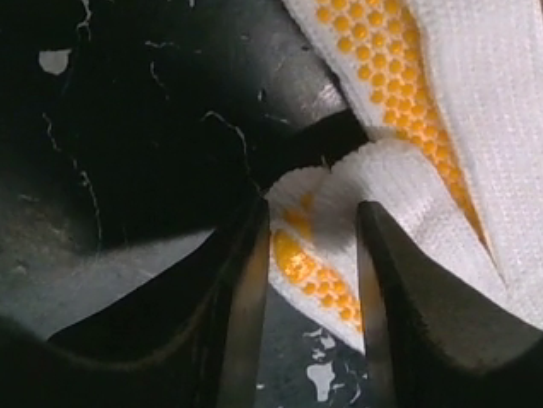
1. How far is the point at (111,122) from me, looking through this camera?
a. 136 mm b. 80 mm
a.
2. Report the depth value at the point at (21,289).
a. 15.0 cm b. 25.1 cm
a.
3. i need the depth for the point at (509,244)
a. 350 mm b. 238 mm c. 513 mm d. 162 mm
d.
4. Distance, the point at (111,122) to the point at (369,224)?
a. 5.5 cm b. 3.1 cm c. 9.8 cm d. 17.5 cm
a.
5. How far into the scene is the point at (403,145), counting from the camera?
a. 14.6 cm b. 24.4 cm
a.
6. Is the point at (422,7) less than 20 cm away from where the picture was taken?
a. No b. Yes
b.
